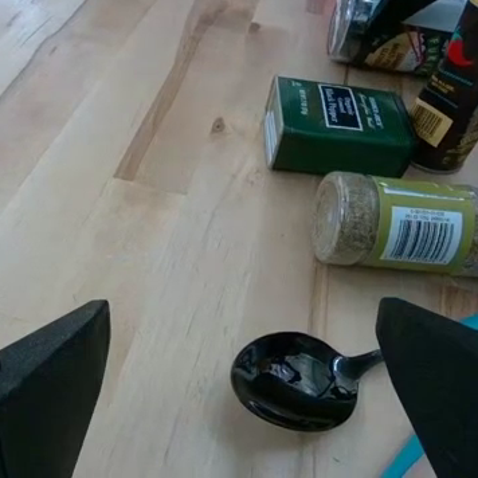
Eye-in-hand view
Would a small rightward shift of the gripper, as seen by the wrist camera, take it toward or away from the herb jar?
toward

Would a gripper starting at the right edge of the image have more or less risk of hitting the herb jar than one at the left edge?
more

